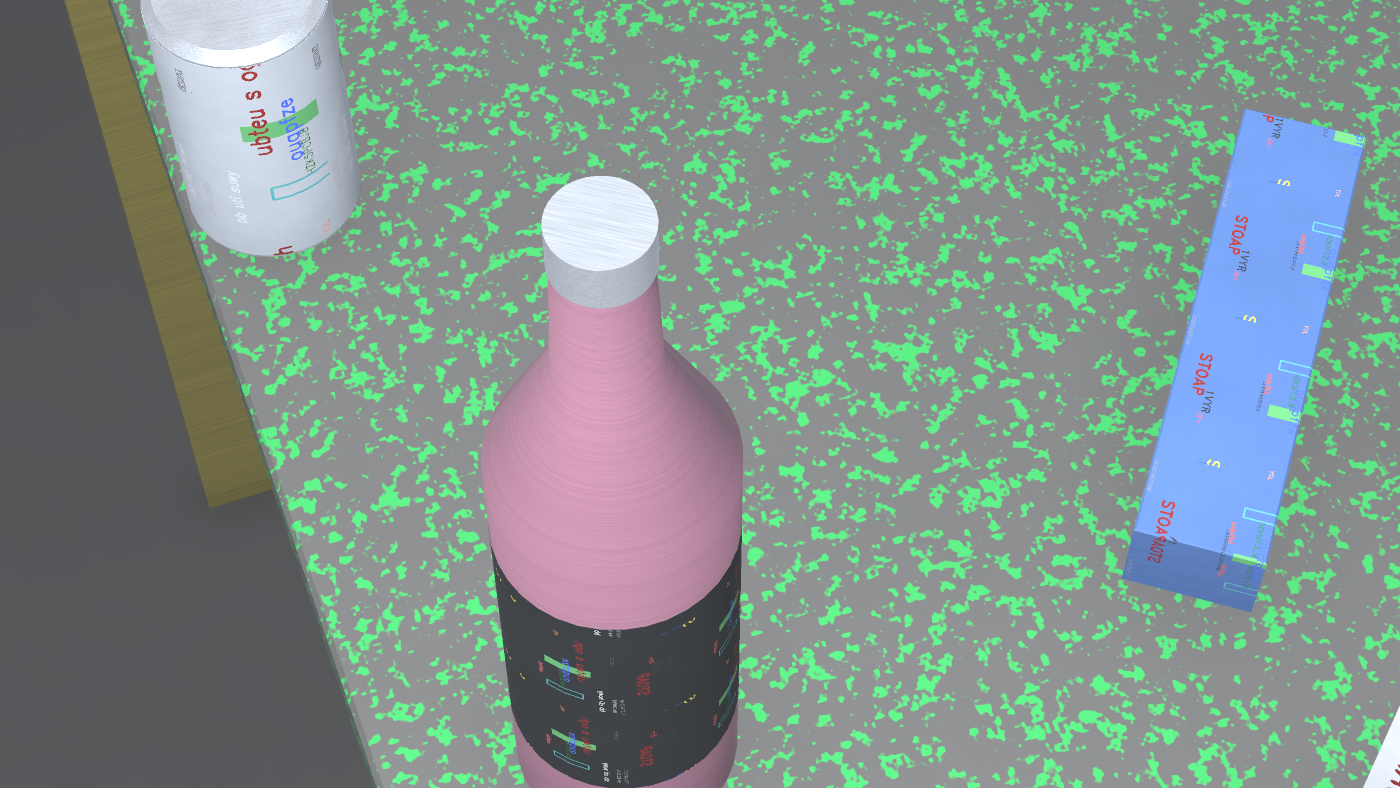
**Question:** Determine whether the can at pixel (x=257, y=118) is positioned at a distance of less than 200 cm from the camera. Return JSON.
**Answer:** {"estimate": true}

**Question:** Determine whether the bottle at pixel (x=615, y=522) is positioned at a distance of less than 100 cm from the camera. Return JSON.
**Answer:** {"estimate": true}

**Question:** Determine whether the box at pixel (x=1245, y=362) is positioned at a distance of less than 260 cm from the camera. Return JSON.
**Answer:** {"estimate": true}

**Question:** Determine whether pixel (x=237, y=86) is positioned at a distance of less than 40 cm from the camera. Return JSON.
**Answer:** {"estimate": false}

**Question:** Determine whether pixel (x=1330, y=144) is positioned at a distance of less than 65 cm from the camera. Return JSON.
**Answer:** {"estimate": false}

